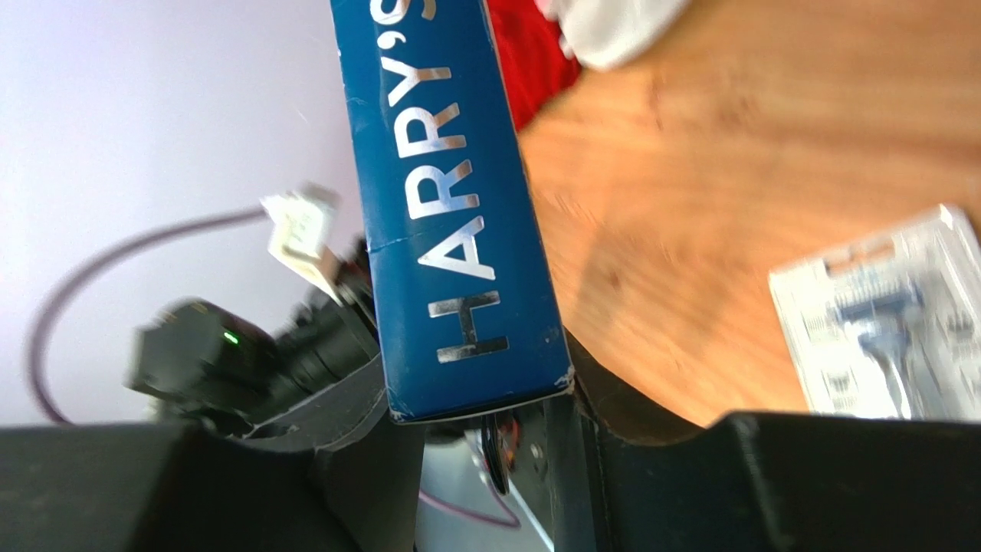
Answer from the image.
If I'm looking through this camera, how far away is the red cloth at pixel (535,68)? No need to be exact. 535 millimeters.
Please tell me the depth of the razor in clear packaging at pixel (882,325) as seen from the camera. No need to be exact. 260 millimeters.
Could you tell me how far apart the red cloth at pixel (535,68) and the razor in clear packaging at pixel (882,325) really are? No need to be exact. 404 millimeters.
